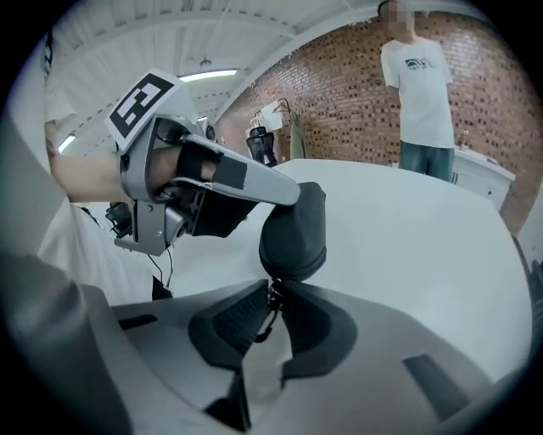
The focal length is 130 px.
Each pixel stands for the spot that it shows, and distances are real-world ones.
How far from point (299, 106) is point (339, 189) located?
100.03 inches

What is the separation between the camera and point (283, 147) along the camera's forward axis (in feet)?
9.008

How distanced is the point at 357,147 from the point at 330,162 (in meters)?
1.704

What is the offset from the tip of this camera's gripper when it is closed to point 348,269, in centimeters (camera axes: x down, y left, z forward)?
(0.6, -9.4, 2.6)

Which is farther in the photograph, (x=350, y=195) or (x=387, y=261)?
(x=350, y=195)

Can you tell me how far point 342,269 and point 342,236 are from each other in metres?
0.053

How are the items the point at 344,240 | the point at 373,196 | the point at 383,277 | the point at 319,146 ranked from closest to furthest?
the point at 383,277, the point at 344,240, the point at 373,196, the point at 319,146

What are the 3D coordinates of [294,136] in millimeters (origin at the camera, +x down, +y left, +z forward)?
(-1331, -341, 1855)

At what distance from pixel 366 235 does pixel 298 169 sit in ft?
1.266

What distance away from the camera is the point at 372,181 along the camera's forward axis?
27.3 centimetres

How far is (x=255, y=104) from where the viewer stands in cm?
261.9

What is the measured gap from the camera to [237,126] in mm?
3764

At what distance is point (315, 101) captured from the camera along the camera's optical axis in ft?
5.290

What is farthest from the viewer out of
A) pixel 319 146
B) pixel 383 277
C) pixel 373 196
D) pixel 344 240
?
pixel 319 146

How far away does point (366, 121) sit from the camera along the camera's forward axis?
4.072ft

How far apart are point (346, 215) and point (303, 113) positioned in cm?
258.1

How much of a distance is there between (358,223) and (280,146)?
314.8 centimetres

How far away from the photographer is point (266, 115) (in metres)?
2.004

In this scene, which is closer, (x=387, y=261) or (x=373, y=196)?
(x=387, y=261)

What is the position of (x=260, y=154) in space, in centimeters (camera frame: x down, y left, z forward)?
(-114.6, 22.7, 213.2)

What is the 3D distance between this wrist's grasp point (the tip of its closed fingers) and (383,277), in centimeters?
12.8

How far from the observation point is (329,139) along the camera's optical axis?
184.5 cm

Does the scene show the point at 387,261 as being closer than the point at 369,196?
Yes

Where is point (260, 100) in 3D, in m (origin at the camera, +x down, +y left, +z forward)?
(-2.841, 0.328, 2.440)

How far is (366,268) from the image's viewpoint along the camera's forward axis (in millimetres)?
124
